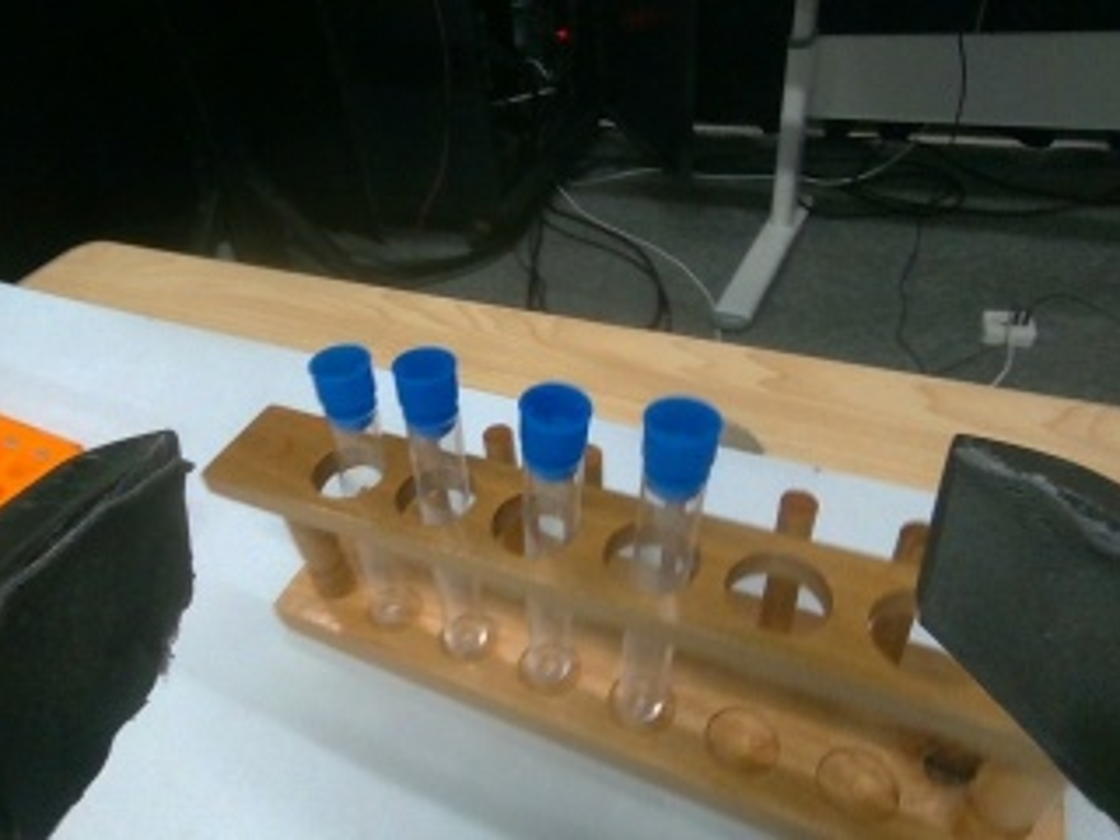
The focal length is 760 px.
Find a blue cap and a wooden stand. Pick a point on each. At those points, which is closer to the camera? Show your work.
Blue cap: pixel (554, 411), depth ≈ 16.9 cm
Wooden stand: pixel (834, 733), depth ≈ 21.3 cm
Depths: 16.9 < 21.3
Closer: blue cap
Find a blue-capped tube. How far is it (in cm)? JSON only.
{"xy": [684, 421], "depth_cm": 15.8}
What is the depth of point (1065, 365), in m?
1.196
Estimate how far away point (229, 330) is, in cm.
49.6
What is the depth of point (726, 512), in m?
0.297
